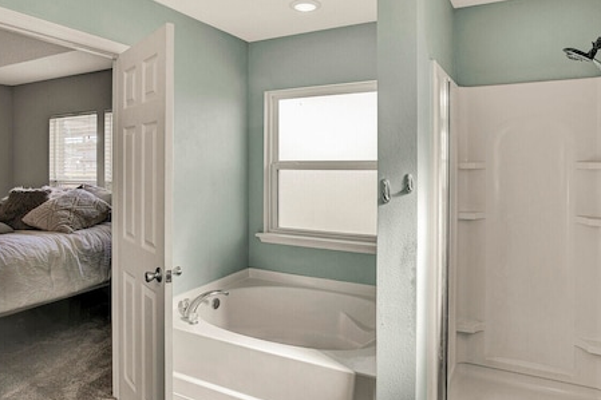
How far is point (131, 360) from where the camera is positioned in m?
2.28

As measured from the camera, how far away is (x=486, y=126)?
2.51m

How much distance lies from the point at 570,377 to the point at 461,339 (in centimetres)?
64

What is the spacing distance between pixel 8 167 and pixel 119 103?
355 cm

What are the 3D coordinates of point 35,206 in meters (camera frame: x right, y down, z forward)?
(-2.55, 0.05, 4.09)

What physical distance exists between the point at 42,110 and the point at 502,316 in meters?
5.11

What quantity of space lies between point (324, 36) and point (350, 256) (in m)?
1.69

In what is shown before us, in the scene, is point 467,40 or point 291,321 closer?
point 467,40

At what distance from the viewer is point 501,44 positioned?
8.00ft

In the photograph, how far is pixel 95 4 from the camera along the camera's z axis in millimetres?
2175

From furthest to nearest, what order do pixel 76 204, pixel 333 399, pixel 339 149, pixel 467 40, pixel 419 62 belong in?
pixel 76 204 > pixel 339 149 > pixel 467 40 > pixel 333 399 > pixel 419 62

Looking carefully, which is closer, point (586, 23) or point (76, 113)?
point (586, 23)

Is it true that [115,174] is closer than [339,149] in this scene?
Yes

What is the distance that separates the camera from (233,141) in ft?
10.9

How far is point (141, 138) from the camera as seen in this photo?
2067 millimetres

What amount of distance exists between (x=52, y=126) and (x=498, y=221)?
15.5ft

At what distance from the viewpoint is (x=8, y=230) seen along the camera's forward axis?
396 cm

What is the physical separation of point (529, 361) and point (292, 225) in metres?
1.91

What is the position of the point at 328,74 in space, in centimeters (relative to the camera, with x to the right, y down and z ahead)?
(22, -97, 304)

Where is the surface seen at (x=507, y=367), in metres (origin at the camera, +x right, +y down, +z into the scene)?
(1.32, 1.05, 2.54)

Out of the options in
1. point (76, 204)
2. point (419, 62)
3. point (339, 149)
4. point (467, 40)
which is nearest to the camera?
point (419, 62)

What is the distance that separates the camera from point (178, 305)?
279 centimetres

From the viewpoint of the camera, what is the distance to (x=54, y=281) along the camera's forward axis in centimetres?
345
